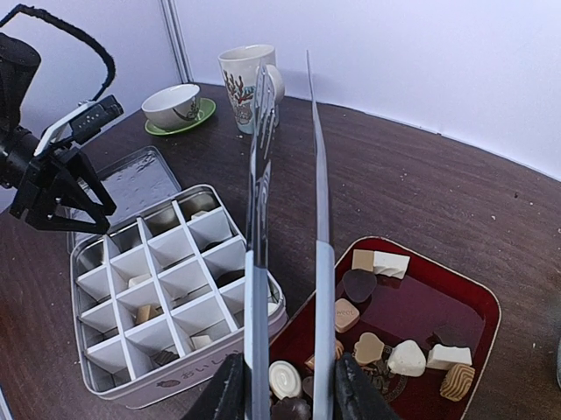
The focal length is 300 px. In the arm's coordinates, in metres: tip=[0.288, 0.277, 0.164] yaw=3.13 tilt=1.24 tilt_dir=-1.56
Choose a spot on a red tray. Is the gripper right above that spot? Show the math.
Red tray: pixel (435, 297)
Spot straight below the gripper: (306, 414)
Offset right in the image ≈ 0.131 m
Offset up in the image ≈ 0.098 m
Image right, in the arm's axes = (cos(yaw), sin(yaw)) = (cos(3.13), sin(3.13)) = (-1.000, 0.012)
Image up, in the arm's axes = (-sin(yaw), cos(yaw)) = (-0.012, -1.000)
Move = offset right × image right + offset up × image up = 0.131 × (-1.000, 0.012) + 0.098 × (-0.012, -1.000) = (-0.132, -0.096) m
Target = tip + move = (0.288, 0.277) + (-0.132, -0.096) = (0.156, 0.181) m
Length of the move = √((-0.132)² + (-0.096)²) = 0.163 m
Lined up (within 0.02 m)? 0.163 ≥ 0.02, so no
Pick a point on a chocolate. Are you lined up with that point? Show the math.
Chocolate: pixel (359, 282)
Spot straight below the gripper: (306, 414)
Offset right in the image ≈ 0.054 m
Offset up in the image ≈ 0.114 m
Image right, in the arm's axes = (cos(yaw), sin(yaw)) = (cos(3.13), sin(3.13)) = (-1.000, 0.012)
Image up, in the arm's axes = (-sin(yaw), cos(yaw)) = (-0.012, -1.000)
Move = offset right × image right + offset up × image up = 0.054 × (-1.000, 0.012) + 0.114 × (-0.012, -1.000) = (-0.055, -0.113) m
Target = tip + move = (0.288, 0.277) + (-0.055, -0.113) = (0.233, 0.164) m
Length of the move = √((-0.055)² + (-0.113)²) = 0.126 m
Lined up (within 0.02 m)? 0.126 ≥ 0.02, so no
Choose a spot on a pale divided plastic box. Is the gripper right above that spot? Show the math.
Pale divided plastic box: pixel (160, 244)
Spot straight below the gripper: (306, 414)
Offset right in the image ≈ -0.139 m
Offset up in the image ≈ 0.154 m
Image right, in the arm's axes = (cos(yaw), sin(yaw)) = (cos(3.13), sin(3.13)) = (-1.000, 0.012)
Image up, in the arm's axes = (-sin(yaw), cos(yaw)) = (-0.012, -1.000)
Move = offset right × image right + offset up × image up = -0.139 × (-1.000, 0.012) + 0.154 × (-0.012, -1.000) = (0.137, -0.156) m
Target = tip + move = (0.288, 0.277) + (0.137, -0.156) = (0.425, 0.121) m
Length of the move = √(0.137² + (-0.156)²) = 0.208 m
Lined up (within 0.02 m)? 0.208 ≥ 0.02, so no
